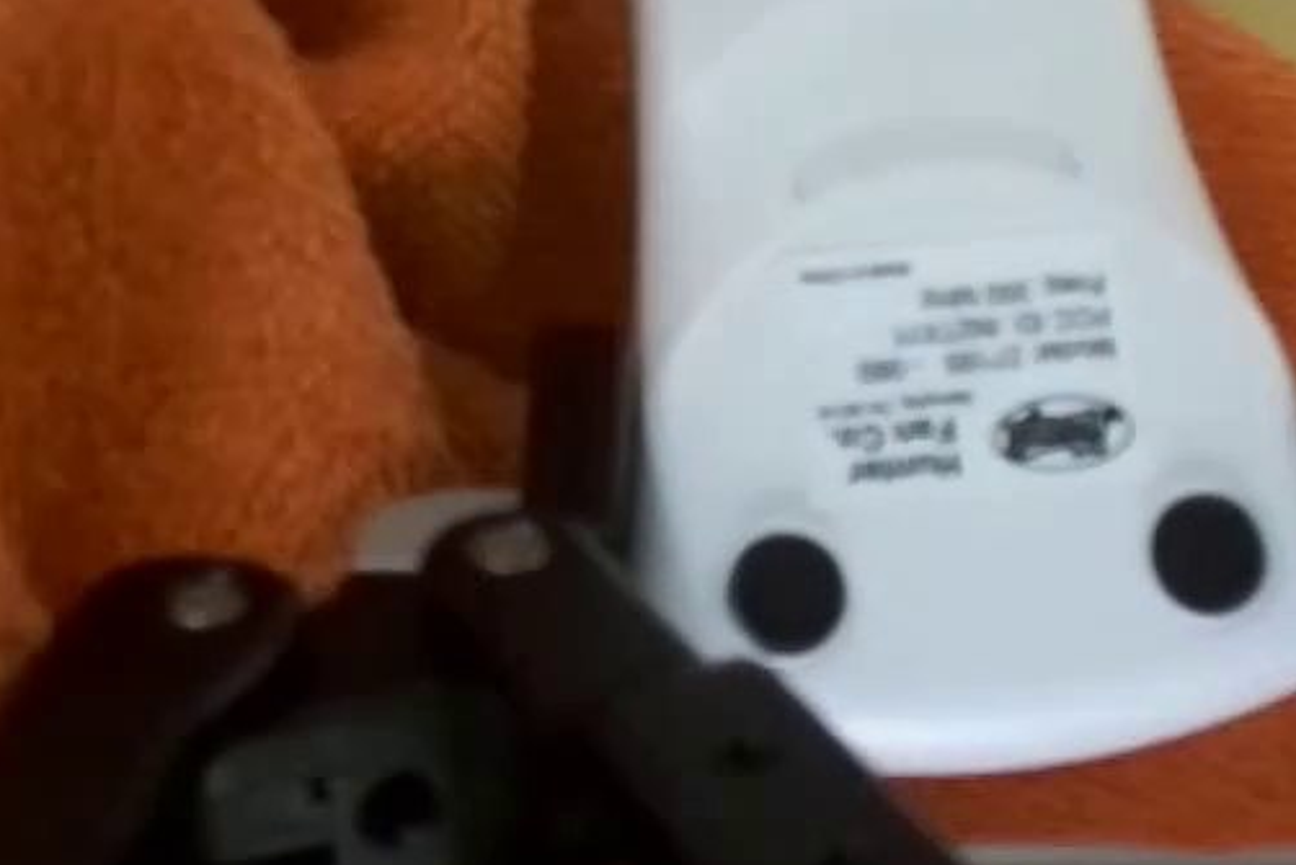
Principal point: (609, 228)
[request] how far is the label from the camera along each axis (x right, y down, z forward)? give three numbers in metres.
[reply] [0.027, 0.009, 0.147]
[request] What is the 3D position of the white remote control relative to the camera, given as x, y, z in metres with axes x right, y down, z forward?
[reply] [0.028, 0.021, 0.143]
